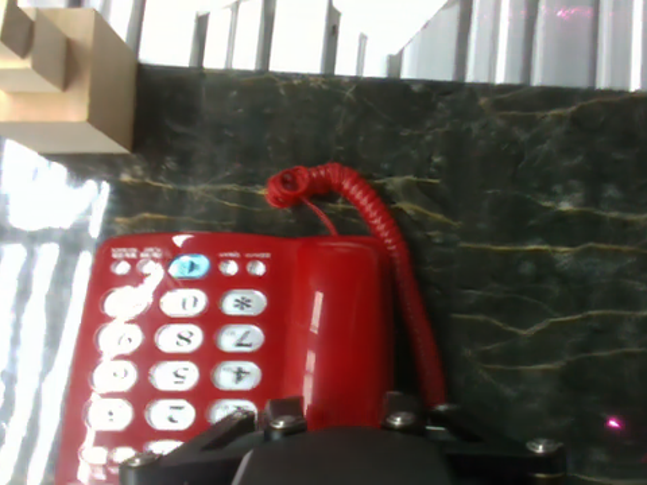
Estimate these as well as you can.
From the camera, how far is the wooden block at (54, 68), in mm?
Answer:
Roughly 292mm.
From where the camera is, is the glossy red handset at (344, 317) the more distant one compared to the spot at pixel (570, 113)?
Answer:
No
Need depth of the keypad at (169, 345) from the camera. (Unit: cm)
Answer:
Depth: 30.6cm.
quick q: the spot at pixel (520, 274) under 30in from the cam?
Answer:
Yes
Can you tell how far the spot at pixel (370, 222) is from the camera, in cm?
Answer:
The camera is 33.9cm from the spot at pixel (370, 222).
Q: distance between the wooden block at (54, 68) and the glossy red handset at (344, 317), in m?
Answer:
~0.181m
